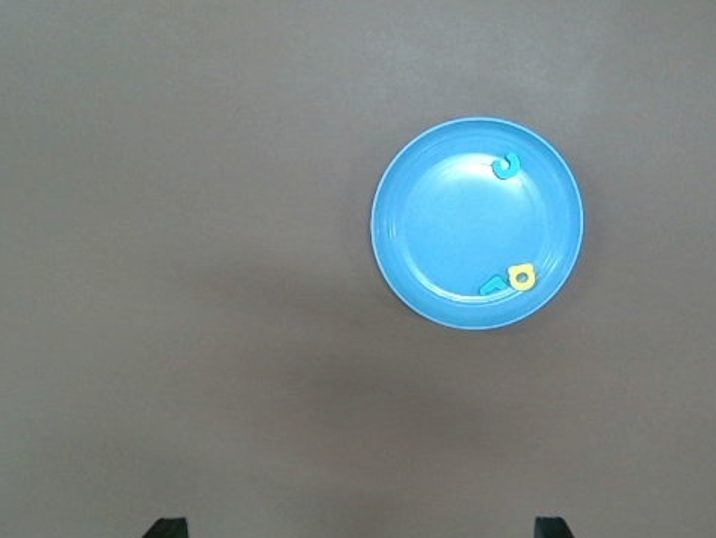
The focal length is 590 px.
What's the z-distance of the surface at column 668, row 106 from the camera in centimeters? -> The image puts the surface at column 668, row 106 at a depth of 52.7 centimetres.
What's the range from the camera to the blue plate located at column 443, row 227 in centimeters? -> In this image, the depth of the blue plate located at column 443, row 227 is roughly 56.6 centimetres.
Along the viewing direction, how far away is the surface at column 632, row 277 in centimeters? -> Measured from the camera, the surface at column 632, row 277 is 55.6 centimetres away.
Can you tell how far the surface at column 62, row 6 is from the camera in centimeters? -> The image puts the surface at column 62, row 6 at a depth of 58.0 centimetres.
